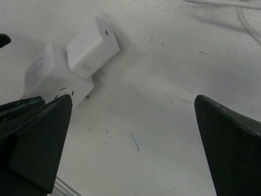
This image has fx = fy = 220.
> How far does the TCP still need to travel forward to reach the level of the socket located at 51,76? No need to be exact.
7 centimeters
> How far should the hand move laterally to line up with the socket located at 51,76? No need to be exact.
Left by 9 centimeters
